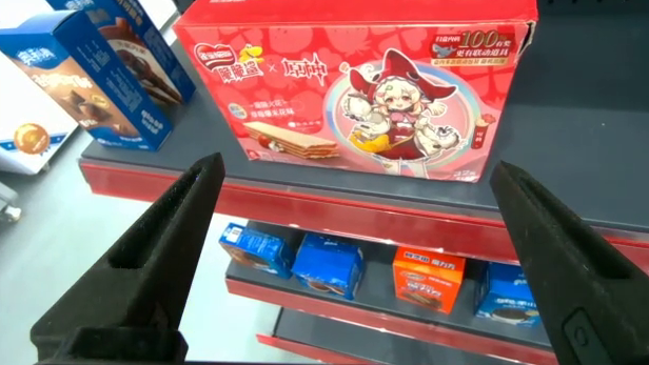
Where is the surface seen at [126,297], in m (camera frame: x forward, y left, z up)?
(0.073, 0.042, -0.024)

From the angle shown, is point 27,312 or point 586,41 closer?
point 586,41

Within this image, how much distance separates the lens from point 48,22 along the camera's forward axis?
302 mm

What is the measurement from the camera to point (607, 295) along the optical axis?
72 millimetres

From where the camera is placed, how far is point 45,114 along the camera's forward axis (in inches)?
81.03

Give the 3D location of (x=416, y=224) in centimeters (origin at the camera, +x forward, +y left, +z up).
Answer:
(30.2, -8.1, -3.7)

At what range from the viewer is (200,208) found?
0.108 meters

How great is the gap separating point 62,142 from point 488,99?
8.369 feet

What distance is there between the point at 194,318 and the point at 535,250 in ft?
4.524

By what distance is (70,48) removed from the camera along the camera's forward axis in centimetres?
30.6

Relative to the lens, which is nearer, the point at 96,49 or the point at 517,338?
the point at 96,49

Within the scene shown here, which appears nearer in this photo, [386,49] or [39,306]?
[386,49]

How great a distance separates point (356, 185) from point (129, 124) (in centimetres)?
25.1

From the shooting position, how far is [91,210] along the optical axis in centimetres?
172.8

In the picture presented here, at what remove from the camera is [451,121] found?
0.244 m

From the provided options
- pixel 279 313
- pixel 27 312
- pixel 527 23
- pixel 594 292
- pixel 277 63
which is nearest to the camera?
pixel 594 292

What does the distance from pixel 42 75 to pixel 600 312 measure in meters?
0.442

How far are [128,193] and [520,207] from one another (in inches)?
16.85

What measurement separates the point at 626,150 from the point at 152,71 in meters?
0.480

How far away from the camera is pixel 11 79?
1.894 meters

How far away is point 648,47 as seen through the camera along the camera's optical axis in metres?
0.357

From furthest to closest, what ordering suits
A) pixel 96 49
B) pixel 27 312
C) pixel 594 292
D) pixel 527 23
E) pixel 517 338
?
1. pixel 27 312
2. pixel 517 338
3. pixel 96 49
4. pixel 527 23
5. pixel 594 292

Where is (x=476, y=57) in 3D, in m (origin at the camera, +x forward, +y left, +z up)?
(0.200, -0.089, 0.073)
